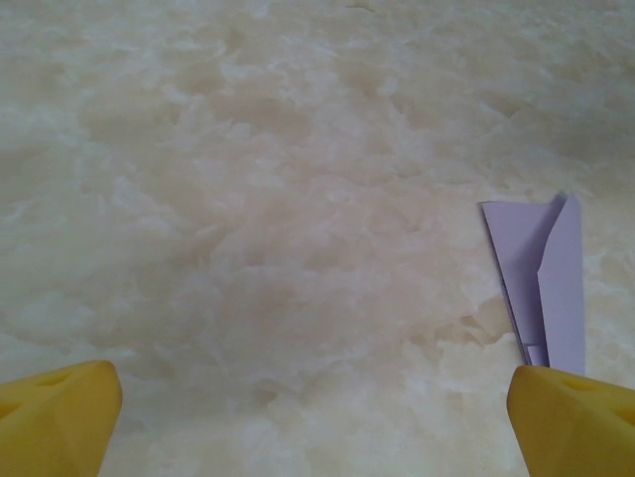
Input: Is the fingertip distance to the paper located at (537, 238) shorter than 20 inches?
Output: yes
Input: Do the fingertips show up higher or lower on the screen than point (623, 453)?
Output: higher
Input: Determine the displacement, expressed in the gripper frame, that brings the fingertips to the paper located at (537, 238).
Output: 6.3 inches right, then 1.9 inches down, then 7.2 inches forward
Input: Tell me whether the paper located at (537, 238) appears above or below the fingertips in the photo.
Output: above
